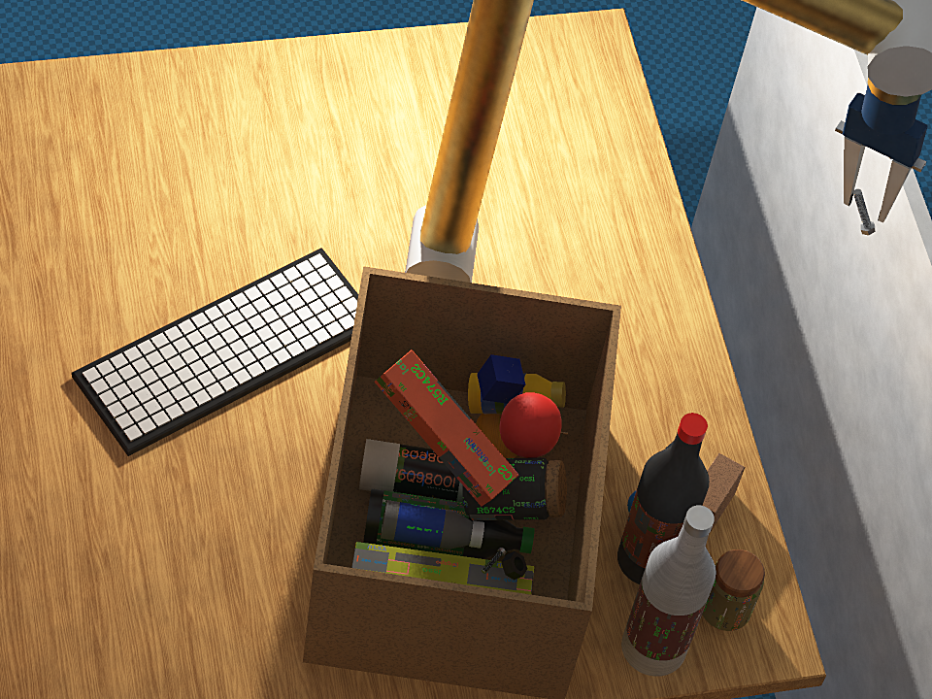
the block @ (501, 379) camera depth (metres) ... 3.0
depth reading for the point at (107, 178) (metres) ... 3.3
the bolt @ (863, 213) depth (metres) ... 3.0
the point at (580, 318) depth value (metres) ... 3.0
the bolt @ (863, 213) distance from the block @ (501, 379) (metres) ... 0.5
